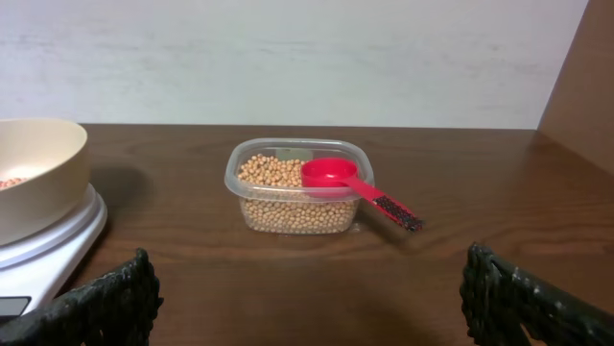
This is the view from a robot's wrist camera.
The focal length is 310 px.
Operator: Which way, and how far, should the hand shift sideways to be centered on the scale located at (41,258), in centimetres? Number only. Count right as positive.
Robot: -23.9
Operator: which way to nudge the arm for the scoop located at (333,168), left or right
Robot: right
Operator: For alignment with the bowl located at (43,148), would you move the gripper left or right?
Robot: left
Operator: How far past the fingertips, in the pointing direction, is the bowl located at (43,148), in centimetres? Number only.
Robot: 25.4
